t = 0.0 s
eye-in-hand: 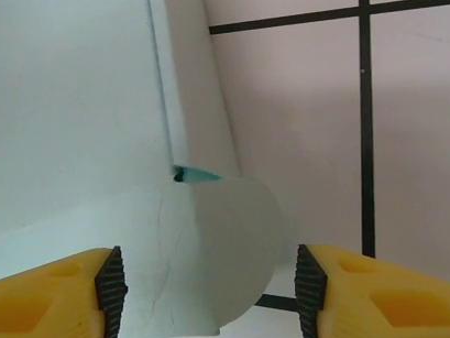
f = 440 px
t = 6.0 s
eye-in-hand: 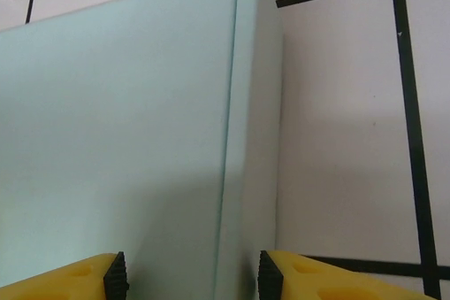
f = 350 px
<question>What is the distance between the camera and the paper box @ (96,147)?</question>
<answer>The camera is separated from the paper box @ (96,147) by 11.6 cm.</answer>
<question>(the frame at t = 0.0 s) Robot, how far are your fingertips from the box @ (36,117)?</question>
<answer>Measured from the fingertips, the box @ (36,117) is 9.3 cm away.</answer>
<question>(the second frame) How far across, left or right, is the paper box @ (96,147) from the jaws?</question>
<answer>To be in line with the paper box @ (96,147), the fingertips should slide 3.1 cm to the left.</answer>
